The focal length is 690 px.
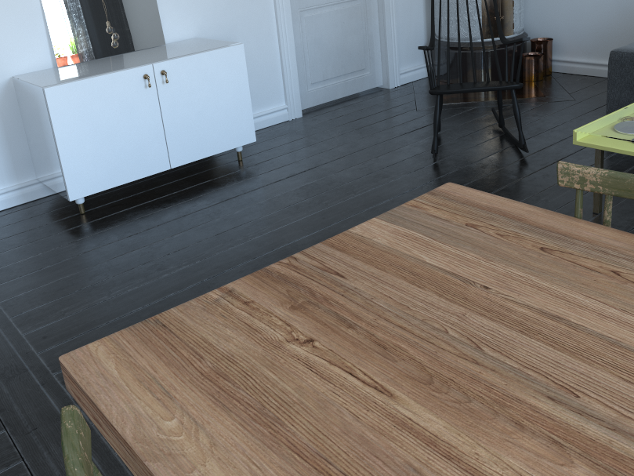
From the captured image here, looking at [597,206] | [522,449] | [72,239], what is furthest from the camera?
[72,239]

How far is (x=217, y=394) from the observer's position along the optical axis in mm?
1076

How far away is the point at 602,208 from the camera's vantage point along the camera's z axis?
3.19m

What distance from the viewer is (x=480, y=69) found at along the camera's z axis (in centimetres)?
538

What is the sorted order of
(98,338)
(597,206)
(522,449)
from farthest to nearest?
(597,206)
(98,338)
(522,449)

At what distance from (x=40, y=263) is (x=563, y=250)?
101 inches

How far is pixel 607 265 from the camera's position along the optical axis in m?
1.31

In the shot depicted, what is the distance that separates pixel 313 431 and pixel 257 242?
2.25 m

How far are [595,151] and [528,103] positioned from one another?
1.90 meters

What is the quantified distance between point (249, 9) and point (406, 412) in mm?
4036

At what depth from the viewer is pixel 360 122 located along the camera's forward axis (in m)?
4.80

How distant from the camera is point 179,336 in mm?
1234

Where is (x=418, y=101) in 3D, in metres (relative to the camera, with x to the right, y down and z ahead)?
(0.77, -1.03, 5.15)

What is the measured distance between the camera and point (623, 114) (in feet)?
35.7

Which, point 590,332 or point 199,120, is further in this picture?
point 199,120

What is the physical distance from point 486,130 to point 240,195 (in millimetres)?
1669

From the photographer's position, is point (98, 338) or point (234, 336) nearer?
point (234, 336)

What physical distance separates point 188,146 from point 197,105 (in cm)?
24

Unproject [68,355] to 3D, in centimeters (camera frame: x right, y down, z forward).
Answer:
(-43, 20, 120)

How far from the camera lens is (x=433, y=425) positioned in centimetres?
98

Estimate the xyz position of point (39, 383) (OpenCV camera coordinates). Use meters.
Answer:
(-0.94, 0.49, 2.37)

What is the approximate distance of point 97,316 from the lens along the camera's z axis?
2.74 meters

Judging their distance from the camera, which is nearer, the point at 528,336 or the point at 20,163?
the point at 528,336
